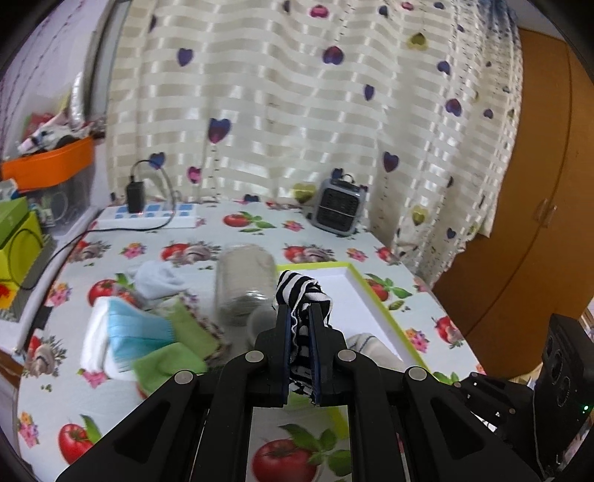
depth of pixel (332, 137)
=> 57.1cm or so.
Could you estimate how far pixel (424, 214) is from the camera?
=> Roughly 73.6cm from the viewpoint.
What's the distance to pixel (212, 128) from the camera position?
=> About 45.5cm.
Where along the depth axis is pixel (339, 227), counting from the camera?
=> Pixel (339, 227) sits about 57.3cm away.
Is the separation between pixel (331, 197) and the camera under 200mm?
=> no
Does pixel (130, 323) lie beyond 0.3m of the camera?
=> no
